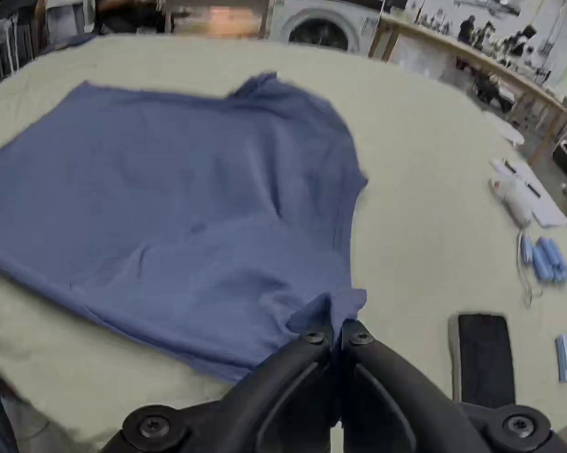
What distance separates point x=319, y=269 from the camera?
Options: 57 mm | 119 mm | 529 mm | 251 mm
251 mm
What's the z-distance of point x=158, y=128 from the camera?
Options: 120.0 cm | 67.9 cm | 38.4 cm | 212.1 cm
38.4 cm
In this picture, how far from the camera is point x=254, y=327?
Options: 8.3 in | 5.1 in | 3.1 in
8.3 in
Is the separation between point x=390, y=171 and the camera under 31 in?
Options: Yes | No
Yes
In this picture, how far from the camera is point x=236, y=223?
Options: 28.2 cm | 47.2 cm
28.2 cm
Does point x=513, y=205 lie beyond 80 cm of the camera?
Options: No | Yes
No
